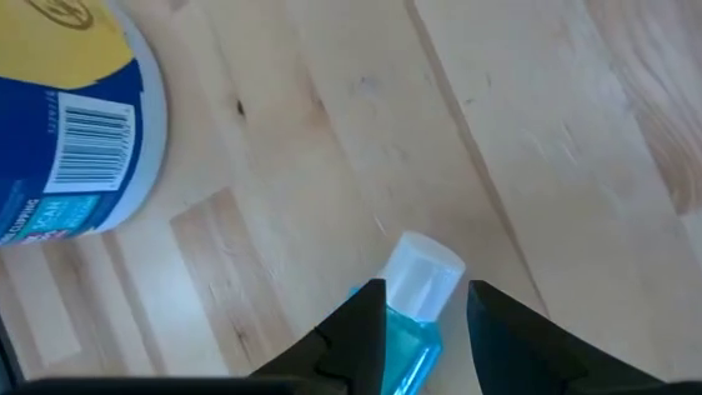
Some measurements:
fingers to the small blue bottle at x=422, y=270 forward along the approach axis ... 1.7 centimeters
